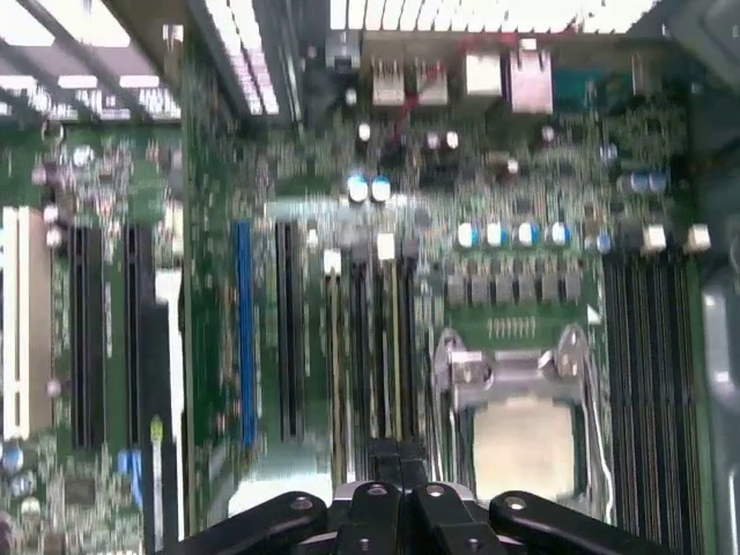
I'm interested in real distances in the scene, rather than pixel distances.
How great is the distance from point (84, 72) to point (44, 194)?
0.062 meters

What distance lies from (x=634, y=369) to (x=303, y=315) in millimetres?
148

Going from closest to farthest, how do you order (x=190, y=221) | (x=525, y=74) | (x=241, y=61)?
(x=190, y=221) → (x=241, y=61) → (x=525, y=74)

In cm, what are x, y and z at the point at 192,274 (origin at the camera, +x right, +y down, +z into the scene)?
(-4.8, -0.2, 12.3)

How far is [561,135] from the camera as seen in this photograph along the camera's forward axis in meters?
0.206

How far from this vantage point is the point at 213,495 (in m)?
0.135

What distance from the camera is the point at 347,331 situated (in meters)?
0.193

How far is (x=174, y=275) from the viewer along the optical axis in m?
0.128

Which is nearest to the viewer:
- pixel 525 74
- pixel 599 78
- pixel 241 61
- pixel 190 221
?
pixel 190 221

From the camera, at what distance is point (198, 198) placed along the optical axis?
13.1cm

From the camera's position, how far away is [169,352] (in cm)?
12.2

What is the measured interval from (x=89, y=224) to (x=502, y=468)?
19.9cm

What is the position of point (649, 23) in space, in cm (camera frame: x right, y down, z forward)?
(10.2, -9.5, 16.5)

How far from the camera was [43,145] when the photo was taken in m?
0.188

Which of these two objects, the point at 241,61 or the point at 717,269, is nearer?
the point at 241,61

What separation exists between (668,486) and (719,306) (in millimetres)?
83

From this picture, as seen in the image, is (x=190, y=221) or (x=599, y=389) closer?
(x=190, y=221)

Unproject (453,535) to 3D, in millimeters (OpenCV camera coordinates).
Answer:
(17, 51, 92)

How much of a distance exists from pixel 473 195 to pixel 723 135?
0.342 ft

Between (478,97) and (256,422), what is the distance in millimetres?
159

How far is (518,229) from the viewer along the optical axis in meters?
0.201

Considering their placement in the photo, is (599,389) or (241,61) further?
(599,389)

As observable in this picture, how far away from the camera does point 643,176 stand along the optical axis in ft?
0.661
